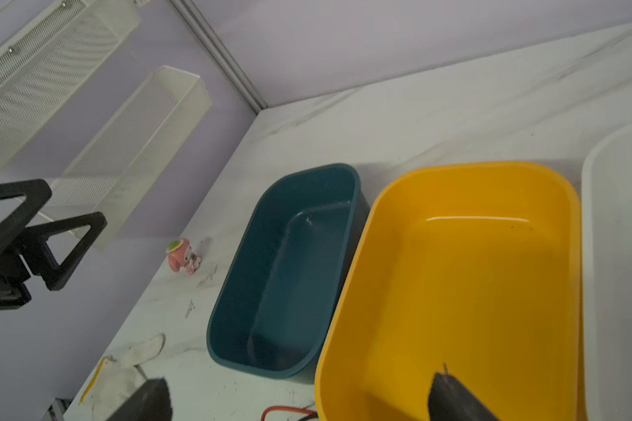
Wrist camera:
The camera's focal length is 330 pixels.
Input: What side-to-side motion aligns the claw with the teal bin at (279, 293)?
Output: 1.7 centimetres to the left.
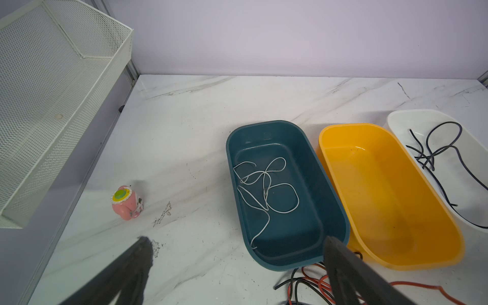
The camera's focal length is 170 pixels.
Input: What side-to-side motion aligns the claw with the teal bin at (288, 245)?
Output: 8.8 centimetres to the right.
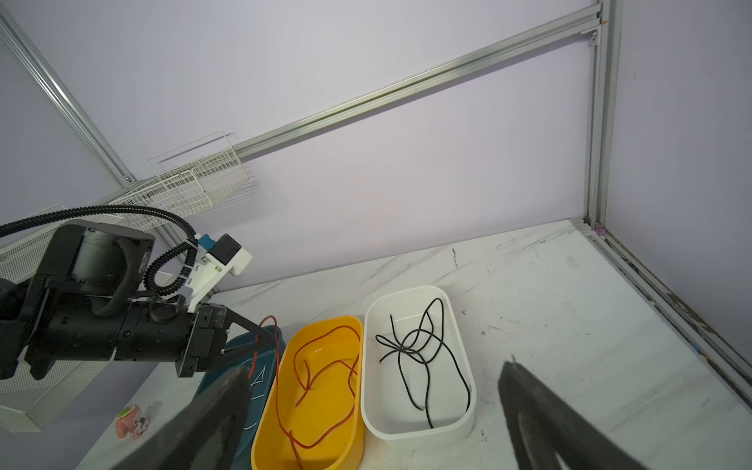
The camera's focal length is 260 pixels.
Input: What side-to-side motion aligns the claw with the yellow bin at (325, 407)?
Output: 7.8 centimetres to the left.
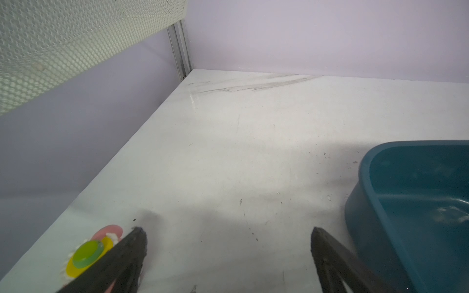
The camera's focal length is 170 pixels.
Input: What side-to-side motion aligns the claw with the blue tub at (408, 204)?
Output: 17.7 centimetres to the right.
